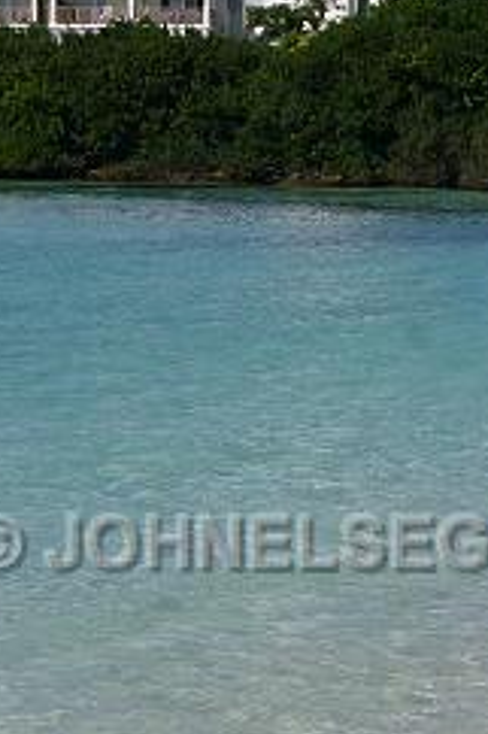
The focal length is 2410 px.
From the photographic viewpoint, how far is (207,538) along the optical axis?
38.3ft

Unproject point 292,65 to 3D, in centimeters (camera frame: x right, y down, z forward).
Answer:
(147, -906, 7348)

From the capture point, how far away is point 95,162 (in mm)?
75957

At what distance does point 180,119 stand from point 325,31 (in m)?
5.47

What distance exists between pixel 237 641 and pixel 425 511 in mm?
3713

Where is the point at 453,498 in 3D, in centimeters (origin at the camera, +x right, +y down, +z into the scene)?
(115, 72, 1320)

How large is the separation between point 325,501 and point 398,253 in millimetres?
27406

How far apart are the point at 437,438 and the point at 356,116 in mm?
55637

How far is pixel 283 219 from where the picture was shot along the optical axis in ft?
173

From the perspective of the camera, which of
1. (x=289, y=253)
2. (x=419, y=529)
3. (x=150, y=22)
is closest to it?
(x=419, y=529)

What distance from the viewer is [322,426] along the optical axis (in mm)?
17073

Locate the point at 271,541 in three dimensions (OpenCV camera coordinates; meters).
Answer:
(0.13, 0.84, 11.61)

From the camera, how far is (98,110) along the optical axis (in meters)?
74.2

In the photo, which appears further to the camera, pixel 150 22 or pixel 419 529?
pixel 150 22

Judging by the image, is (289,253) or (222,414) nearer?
(222,414)

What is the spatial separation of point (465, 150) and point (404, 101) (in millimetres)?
2373

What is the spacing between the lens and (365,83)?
235 feet

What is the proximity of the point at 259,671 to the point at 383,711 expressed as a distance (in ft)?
2.55

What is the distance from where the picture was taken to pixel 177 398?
740 inches

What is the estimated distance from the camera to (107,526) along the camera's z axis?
12.2 meters

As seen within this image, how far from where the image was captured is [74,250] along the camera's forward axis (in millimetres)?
40342

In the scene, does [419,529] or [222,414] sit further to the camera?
[222,414]

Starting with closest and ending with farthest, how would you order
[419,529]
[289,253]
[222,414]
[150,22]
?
[419,529] → [222,414] → [289,253] → [150,22]
